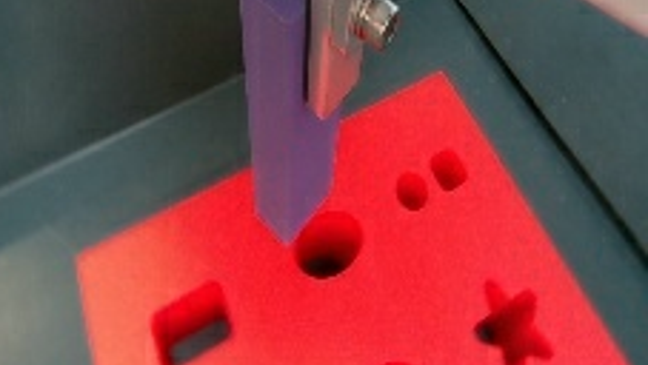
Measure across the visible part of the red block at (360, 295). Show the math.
Physical size ≈ 25.2 cm
Opposite edges: (84, 295), (583, 295)
Size in pixels = 583 - 84 = 499 px
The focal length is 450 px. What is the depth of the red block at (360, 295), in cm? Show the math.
Distance = focal length × physical size / size in pixels = 450 × 25.2 / 499 = 22.7 cm
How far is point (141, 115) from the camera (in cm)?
31.6
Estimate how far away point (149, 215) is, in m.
0.291
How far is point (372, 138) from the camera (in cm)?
26.0
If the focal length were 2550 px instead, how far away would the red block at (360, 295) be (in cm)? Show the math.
Distance = focal length × physical size / size in pixels = 2550 × 25.2 / 499 = 128.8 cm
